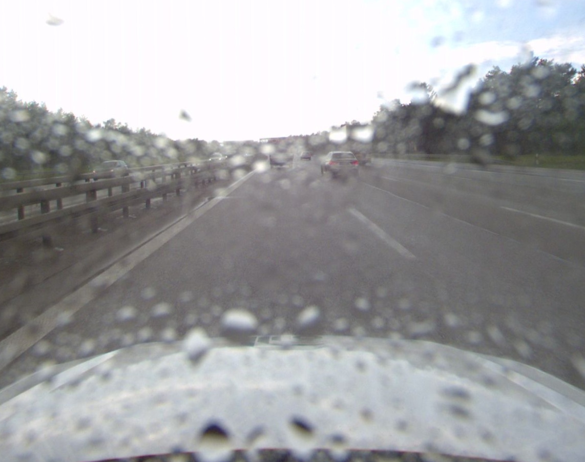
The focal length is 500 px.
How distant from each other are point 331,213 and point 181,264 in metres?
5.95

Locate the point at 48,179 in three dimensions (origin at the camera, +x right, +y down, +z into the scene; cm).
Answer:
(-626, -131, 1243)

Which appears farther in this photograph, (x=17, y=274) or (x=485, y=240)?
(x=485, y=240)

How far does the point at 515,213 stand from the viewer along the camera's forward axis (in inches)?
452

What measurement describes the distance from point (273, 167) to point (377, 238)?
33799 millimetres

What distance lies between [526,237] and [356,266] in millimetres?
3798

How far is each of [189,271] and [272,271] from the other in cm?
106

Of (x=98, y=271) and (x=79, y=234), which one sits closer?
(x=98, y=271)

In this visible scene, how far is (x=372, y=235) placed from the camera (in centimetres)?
894

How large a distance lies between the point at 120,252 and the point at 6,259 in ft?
5.66

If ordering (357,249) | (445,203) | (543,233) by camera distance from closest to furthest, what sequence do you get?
(357,249), (543,233), (445,203)

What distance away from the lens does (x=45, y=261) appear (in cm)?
720

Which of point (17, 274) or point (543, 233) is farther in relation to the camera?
point (543, 233)

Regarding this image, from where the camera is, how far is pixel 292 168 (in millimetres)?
41686

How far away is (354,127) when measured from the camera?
47418mm

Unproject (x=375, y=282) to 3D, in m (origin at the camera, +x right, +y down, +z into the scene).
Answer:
(0.94, 0.55, 5.90)

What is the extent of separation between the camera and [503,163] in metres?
45.7

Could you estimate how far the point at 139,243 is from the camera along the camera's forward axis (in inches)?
332

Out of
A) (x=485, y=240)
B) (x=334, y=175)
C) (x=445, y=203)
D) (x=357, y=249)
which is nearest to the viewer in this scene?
(x=357, y=249)

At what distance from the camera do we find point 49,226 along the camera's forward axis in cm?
728

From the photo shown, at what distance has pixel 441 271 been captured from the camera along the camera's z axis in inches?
252

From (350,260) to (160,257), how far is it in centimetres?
277

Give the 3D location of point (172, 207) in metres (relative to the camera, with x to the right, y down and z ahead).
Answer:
(-3.37, -0.67, 13.84)
